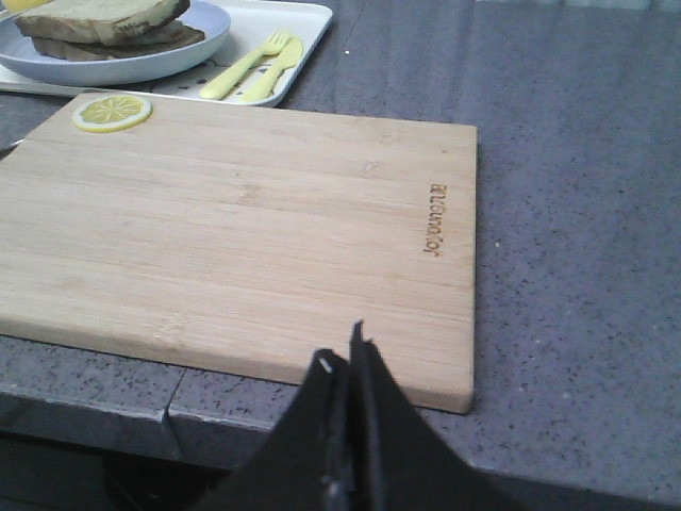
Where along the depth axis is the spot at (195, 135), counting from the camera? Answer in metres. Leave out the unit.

0.39

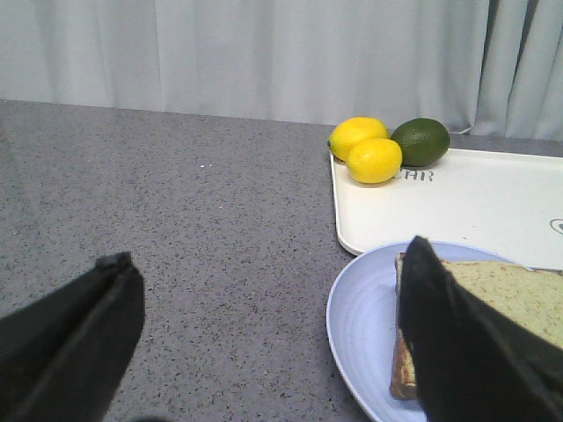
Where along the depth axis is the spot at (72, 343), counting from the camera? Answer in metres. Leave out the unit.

0.07

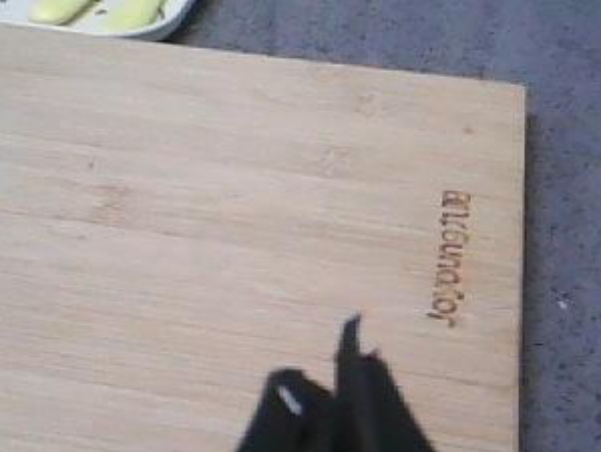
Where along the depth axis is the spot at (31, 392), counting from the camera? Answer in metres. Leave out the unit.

0.28

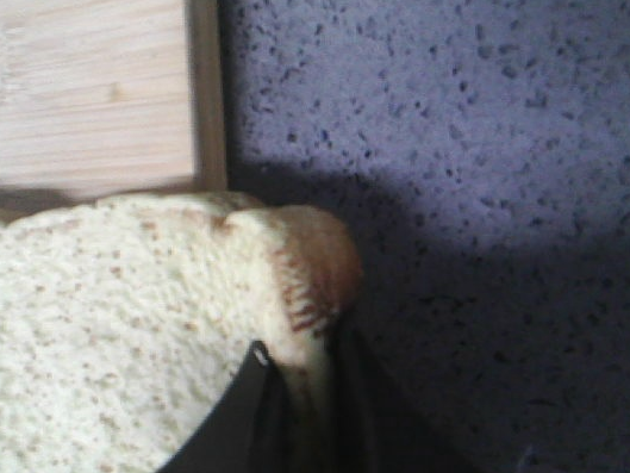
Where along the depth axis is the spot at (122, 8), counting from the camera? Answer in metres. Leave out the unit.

0.15

